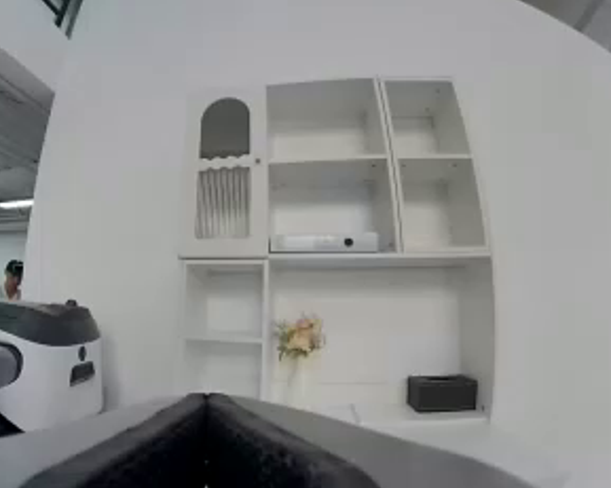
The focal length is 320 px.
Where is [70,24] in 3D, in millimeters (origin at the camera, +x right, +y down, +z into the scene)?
(-1637, -1690, 1647)

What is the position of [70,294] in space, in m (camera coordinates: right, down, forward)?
(-1.063, 0.248, 1.196)

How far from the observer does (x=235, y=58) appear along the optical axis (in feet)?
4.491

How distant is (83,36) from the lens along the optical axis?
152.1 cm

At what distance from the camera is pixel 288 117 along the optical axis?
1276mm

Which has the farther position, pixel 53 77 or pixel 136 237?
pixel 53 77

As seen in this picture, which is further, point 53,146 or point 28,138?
point 28,138

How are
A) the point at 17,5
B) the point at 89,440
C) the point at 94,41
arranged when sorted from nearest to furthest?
1. the point at 89,440
2. the point at 17,5
3. the point at 94,41

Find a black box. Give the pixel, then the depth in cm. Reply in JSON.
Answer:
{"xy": [442, 393], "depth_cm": 100.2}

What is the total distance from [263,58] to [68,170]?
1.146 metres

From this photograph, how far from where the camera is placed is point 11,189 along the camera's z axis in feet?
9.188

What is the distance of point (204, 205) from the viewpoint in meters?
1.014

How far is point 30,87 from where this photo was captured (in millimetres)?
1365

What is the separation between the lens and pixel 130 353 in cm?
113.4

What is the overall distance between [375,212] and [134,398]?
1208 mm

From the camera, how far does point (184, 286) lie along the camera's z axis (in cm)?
96.5

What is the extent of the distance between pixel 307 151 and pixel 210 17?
0.975 metres

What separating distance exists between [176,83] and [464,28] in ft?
4.696
